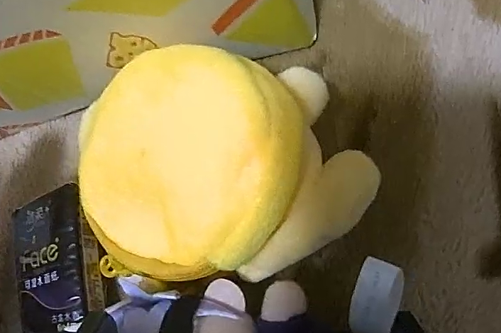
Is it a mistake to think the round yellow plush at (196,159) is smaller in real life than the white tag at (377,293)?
Yes
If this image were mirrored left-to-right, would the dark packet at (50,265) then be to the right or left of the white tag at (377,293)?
Right
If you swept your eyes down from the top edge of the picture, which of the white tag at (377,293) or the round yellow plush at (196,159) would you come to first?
The round yellow plush
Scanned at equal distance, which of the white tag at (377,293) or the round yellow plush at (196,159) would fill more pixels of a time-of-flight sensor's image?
The round yellow plush
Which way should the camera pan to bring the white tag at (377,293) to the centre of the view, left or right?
Right
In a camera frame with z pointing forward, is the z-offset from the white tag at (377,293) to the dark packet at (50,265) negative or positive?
Positive
